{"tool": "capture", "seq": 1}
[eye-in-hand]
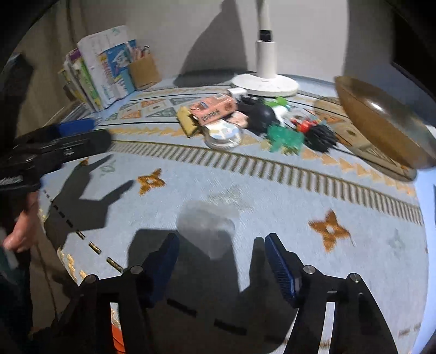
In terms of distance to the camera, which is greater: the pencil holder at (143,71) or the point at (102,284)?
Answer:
Depth comparison of the pencil holder at (143,71) and the point at (102,284): the farther is the pencil holder at (143,71).
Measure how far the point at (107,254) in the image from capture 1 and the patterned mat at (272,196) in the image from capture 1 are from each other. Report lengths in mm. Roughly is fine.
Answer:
In the real scene, the point at (107,254) in the image from capture 1 and the patterned mat at (272,196) in the image from capture 1 are separated by 179 millimeters, point to point.
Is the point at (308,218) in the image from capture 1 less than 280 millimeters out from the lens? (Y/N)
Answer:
Y
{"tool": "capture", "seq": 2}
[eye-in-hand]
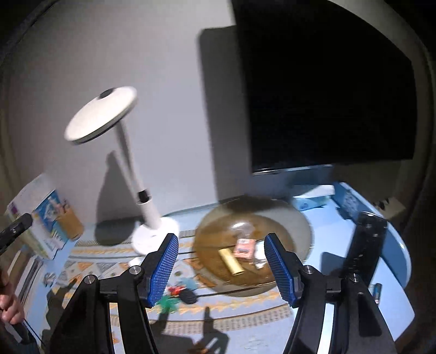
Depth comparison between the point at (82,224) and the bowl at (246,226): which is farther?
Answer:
Between the bowl at (246,226) and the point at (82,224), the one that lies farther from the camera is the point at (82,224).
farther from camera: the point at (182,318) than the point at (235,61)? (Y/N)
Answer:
N
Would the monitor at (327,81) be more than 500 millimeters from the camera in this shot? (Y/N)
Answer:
N
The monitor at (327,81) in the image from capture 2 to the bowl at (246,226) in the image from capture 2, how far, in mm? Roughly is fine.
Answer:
distance from the monitor at (327,81) in the image from capture 2 to the bowl at (246,226) in the image from capture 2 is roughly 433 millimeters
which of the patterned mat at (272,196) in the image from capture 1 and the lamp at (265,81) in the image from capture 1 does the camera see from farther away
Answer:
For the patterned mat at (272,196) in the image from capture 1 versus the lamp at (265,81) in the image from capture 1, the deeper object is the lamp.
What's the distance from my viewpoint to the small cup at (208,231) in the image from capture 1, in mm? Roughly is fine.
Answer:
The small cup at (208,231) in the image from capture 1 has a depth from the camera of 143 millimeters.
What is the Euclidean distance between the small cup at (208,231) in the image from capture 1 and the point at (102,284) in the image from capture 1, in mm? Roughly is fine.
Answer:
The distance of the small cup at (208,231) in the image from capture 1 from the point at (102,284) in the image from capture 1 is about 98 millimeters.
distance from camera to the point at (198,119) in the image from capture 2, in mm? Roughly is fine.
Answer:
The depth at the point at (198,119) in the image from capture 2 is 411 millimeters.
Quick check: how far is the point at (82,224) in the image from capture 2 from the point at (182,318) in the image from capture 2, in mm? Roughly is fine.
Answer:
The point at (82,224) in the image from capture 2 and the point at (182,318) in the image from capture 2 are 606 millimeters apart.
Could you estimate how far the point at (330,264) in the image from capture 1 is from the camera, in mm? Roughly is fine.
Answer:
The distance from the camera to the point at (330,264) in the image from capture 1 comes out to 109 millimeters.
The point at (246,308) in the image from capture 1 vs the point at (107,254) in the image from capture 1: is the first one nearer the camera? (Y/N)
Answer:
Y
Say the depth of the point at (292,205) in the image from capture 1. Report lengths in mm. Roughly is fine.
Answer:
The point at (292,205) in the image from capture 1 has a depth from the camera of 147 millimeters.
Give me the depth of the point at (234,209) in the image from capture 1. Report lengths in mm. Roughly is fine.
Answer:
The distance from the camera to the point at (234,209) in the image from capture 1 is 153 millimeters.
